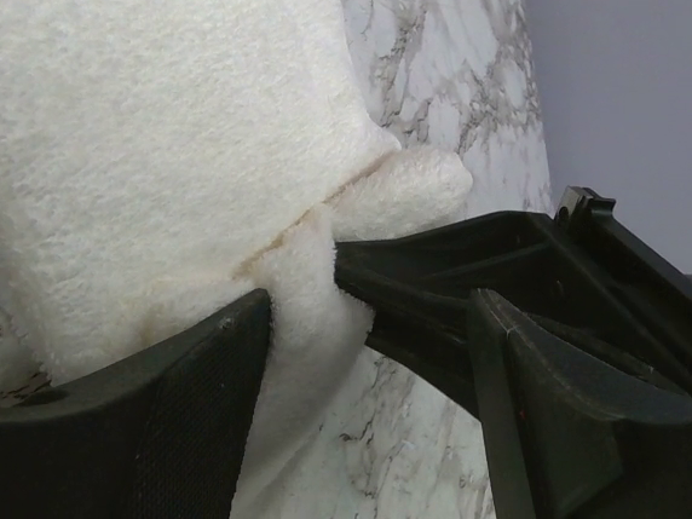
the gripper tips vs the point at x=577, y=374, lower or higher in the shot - higher
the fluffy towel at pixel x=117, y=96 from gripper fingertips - 81 millimeters
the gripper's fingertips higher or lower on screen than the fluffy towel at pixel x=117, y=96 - lower
